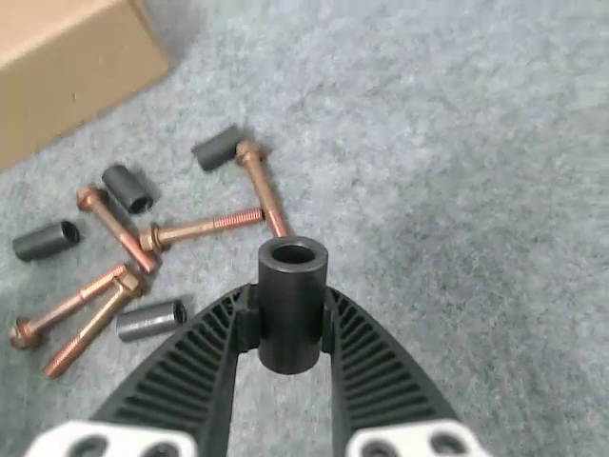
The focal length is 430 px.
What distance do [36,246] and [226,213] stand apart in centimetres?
12.0

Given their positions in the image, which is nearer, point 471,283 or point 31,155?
point 471,283

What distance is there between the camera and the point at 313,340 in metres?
0.128

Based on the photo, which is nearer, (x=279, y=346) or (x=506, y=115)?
(x=279, y=346)

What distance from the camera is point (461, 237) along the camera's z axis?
24.7cm

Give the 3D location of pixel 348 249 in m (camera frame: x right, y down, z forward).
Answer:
(0.021, 0.013, 0.254)

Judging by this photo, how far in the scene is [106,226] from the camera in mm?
274

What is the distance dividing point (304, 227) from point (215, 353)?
0.545 feet

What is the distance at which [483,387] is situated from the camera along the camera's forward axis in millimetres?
218

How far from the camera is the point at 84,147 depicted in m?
0.310

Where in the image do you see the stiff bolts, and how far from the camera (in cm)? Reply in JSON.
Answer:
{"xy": [202, 229], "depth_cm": 26.2}

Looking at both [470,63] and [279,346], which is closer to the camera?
[279,346]

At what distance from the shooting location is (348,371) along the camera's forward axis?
3.82 inches

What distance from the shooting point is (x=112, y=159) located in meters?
0.303

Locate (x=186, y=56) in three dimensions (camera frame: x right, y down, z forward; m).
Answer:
(-0.097, -0.130, 0.326)

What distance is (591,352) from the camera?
21.6cm

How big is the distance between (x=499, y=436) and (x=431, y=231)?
0.109 m
